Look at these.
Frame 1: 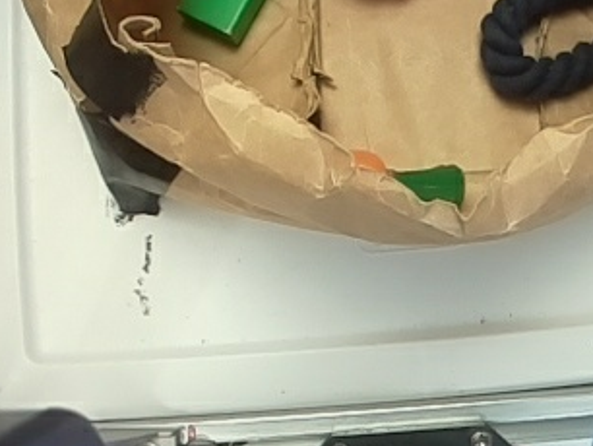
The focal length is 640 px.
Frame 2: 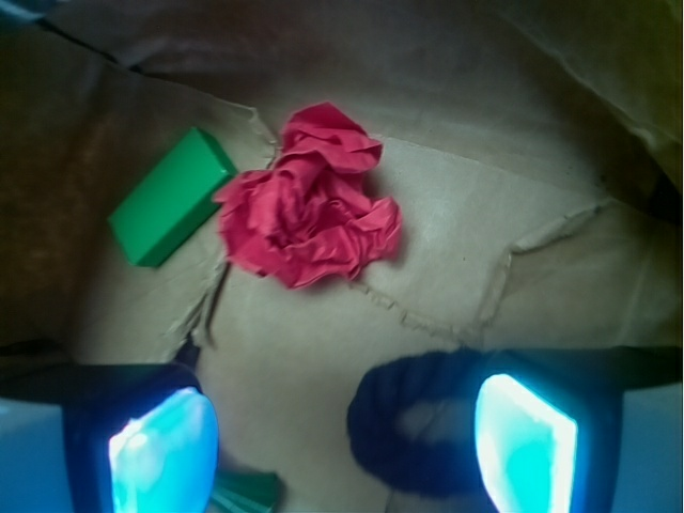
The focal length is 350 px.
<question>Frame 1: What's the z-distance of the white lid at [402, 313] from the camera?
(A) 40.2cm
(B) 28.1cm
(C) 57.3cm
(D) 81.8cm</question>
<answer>B</answer>
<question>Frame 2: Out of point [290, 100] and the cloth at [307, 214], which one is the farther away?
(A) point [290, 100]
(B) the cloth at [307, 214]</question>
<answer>A</answer>
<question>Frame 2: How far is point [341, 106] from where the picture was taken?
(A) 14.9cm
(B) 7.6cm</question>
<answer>A</answer>
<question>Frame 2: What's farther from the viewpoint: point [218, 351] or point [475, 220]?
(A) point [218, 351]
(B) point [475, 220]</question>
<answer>A</answer>
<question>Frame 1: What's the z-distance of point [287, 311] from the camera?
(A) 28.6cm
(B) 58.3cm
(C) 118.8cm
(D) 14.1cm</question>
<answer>A</answer>
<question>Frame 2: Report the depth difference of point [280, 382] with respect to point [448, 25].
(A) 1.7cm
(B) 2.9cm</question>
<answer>B</answer>
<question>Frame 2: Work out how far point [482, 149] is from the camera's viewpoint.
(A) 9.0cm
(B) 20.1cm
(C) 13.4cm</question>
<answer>C</answer>
